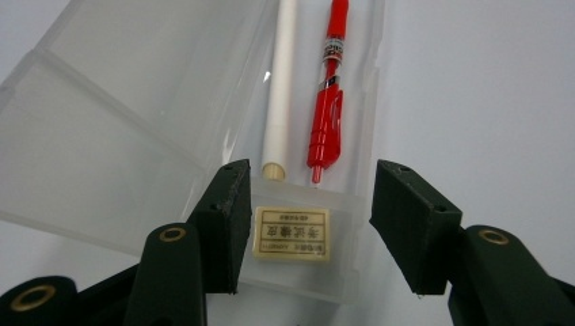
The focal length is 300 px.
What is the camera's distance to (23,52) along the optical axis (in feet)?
0.666

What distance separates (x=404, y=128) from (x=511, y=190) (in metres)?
0.061

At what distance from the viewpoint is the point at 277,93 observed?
0.539ft

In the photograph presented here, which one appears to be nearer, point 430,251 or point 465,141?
point 430,251

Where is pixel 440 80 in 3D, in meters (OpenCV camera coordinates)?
(0.092, -0.050, 0.178)

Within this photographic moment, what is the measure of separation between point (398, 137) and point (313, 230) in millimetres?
73

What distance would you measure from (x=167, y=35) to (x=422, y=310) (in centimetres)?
22.1

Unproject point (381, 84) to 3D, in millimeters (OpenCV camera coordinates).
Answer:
(57, -47, 178)

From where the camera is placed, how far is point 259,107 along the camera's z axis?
0.173 metres

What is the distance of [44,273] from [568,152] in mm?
271

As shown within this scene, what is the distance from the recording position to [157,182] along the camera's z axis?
0.510ft

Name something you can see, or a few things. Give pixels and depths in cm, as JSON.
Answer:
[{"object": "pencil case", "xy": [204, 136], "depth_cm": 16.7}, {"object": "white stick", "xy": [281, 87], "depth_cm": 16.7}, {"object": "small cream eraser", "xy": [290, 232], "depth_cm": 13.0}, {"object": "red pen", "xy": [327, 93], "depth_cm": 16.2}]

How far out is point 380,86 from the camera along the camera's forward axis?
0.583ft

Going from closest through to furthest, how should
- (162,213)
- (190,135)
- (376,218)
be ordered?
(376,218) < (162,213) < (190,135)

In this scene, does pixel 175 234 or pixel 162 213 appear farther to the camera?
pixel 162 213

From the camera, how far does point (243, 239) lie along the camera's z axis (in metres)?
0.086

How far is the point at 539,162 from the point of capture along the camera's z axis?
0.502ft

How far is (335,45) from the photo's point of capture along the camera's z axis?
177 mm
